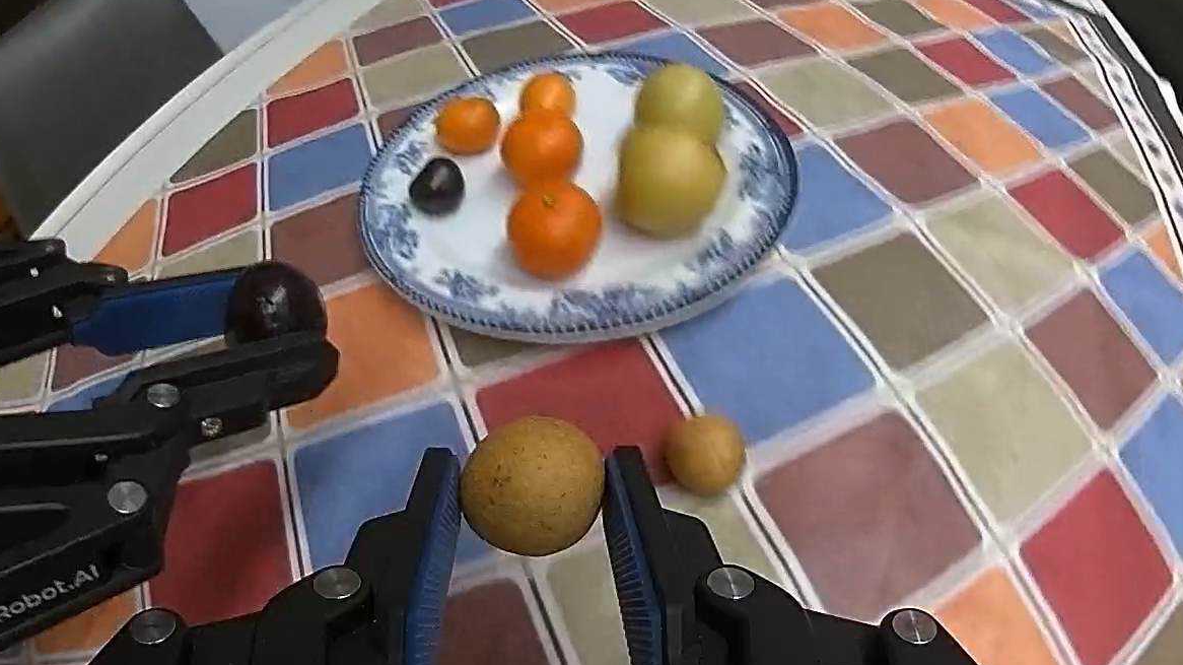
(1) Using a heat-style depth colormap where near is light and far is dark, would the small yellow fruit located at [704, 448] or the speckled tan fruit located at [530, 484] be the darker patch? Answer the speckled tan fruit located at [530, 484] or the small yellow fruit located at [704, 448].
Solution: the small yellow fruit
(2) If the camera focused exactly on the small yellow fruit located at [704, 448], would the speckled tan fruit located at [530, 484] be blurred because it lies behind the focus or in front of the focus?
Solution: in front of the focus
